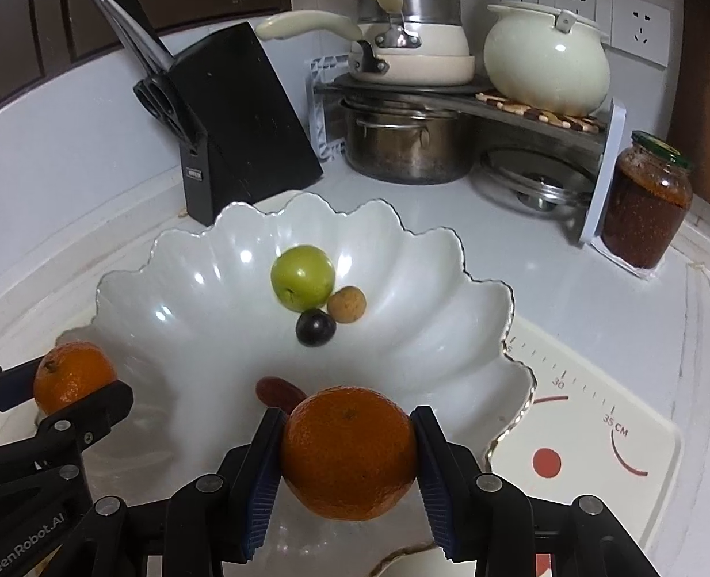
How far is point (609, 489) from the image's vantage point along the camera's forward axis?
15.5 cm

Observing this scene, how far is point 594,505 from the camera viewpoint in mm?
58

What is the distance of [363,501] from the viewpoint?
0.086m

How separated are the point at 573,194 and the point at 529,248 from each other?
0.289 ft

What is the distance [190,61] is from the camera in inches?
10.54

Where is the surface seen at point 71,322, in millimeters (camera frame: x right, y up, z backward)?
(-306, -28, -293)

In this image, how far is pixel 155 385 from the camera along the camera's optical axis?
0.219 meters

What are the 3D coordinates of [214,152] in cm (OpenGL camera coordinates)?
(-14.7, 14.8, -33.9)

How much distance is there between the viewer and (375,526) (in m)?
0.132

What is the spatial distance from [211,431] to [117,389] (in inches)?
3.42

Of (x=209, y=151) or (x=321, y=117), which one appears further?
(x=321, y=117)

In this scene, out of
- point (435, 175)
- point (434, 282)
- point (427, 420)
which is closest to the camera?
point (427, 420)

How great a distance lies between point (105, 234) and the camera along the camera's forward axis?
372 mm

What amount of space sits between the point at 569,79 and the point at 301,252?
34.1cm

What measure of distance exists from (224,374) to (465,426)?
163 mm

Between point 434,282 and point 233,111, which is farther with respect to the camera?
point 233,111

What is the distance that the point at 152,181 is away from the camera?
0.405 m
